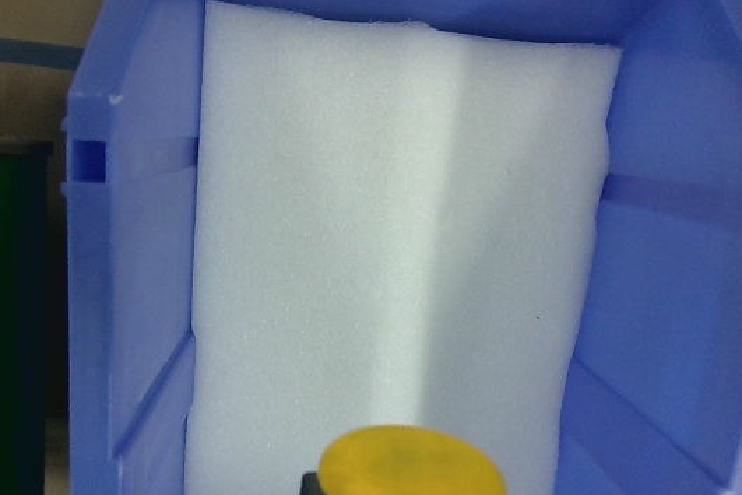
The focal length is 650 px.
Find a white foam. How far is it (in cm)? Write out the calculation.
Pixel: (400, 176)
Opposite edges: (195, 291), (574, 330)
Span in pixels = √((574 − 195)² + (330 − 291)²) = 381 px
Physical span ≈ 17.0 cm
Distance = focal length × physical span ÷ span in pixels = 650 × 17.0 ÷ 381 = 29.0 cm
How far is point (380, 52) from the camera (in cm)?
26.3
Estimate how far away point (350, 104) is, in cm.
26.6
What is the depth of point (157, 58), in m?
0.19
